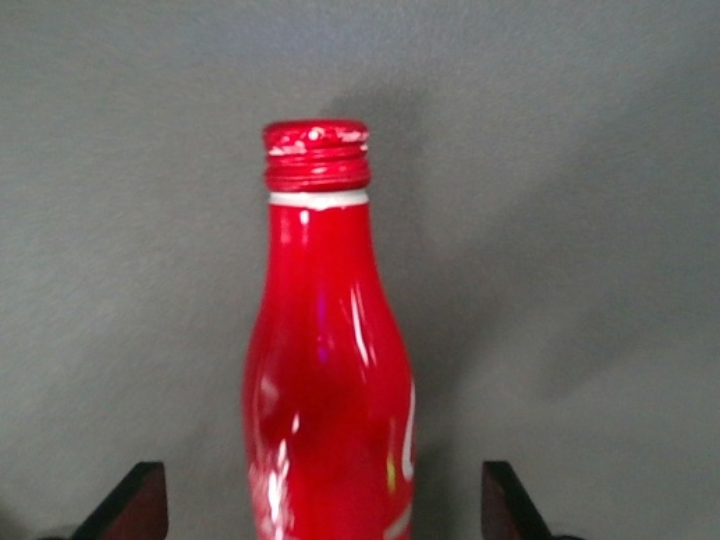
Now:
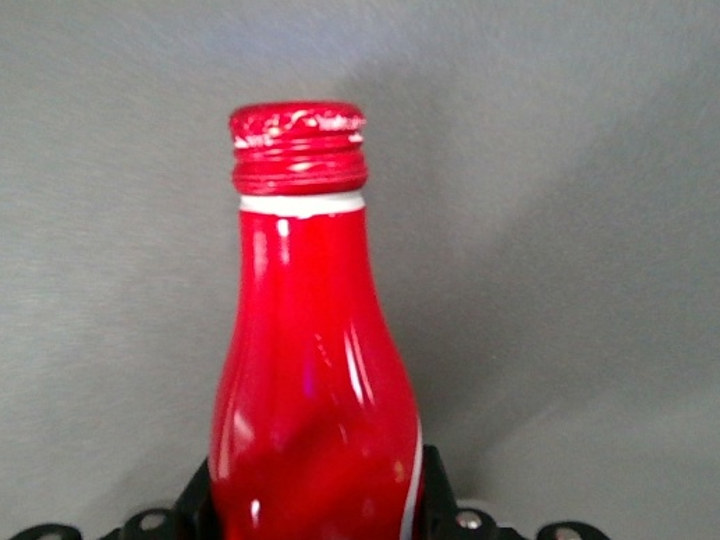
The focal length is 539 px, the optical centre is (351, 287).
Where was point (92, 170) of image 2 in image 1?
[81, 161]
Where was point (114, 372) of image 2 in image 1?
[103, 344]
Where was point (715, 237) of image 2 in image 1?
[641, 221]
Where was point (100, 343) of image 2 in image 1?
[90, 318]
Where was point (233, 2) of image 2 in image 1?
[206, 10]
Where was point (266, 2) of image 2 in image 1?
[236, 10]
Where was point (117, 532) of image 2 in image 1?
on the gripper
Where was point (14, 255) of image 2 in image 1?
[11, 238]
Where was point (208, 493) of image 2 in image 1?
on the gripper
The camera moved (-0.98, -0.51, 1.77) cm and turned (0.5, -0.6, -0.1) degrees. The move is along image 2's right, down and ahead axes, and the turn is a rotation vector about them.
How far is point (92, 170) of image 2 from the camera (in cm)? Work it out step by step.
In image 1: (81, 161)
Lens distortion: small
Corrected for the turn = (81, 161) rotated by (-0.5, 0.6, 0.1) degrees = (89, 166)
Shift in y = 166 - 170 = -4 px, too small to triangulate
Depth ≈ 15.1 cm
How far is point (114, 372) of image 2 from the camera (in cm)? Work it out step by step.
In image 1: (103, 344)
Lens distortion: small
Corrected for the turn = (103, 344) rotated by (-0.5, 0.6, 0.1) degrees = (109, 348)
Shift in y = 348 - 372 = -24 px
Pixels from centre = 348 - 287 = 61 px
Depth = (focal length × move down - pixels from centre × move ahead) / shift = (539 × (-0.51) - 61 × 1.77) / (-24) = (-274.89 - 107.97) / (-24) = -382.86 / (-24) = 16.0 cm
